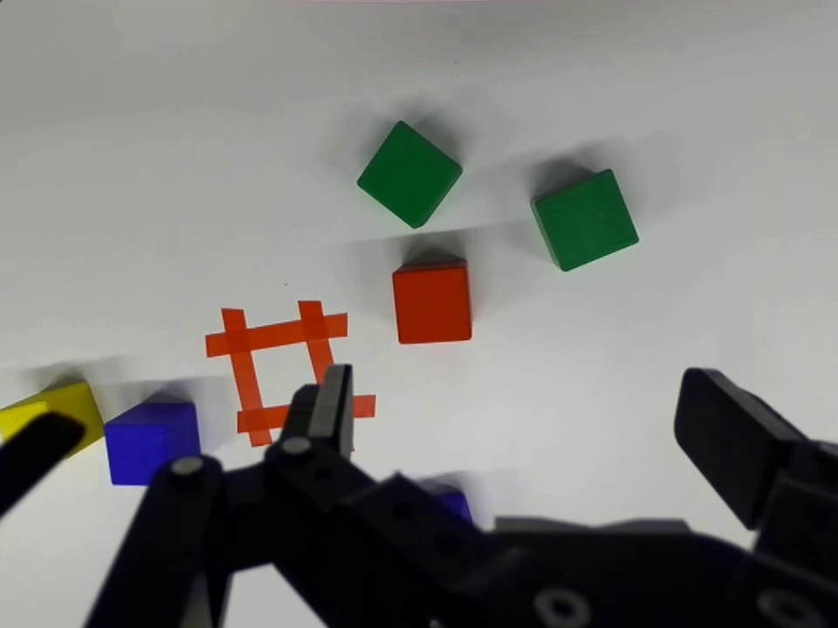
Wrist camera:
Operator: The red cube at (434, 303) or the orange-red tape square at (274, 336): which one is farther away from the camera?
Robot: the orange-red tape square
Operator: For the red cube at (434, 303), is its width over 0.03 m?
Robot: yes
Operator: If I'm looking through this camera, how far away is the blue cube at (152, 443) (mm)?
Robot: 447 mm
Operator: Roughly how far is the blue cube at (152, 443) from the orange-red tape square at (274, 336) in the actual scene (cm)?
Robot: 12 cm
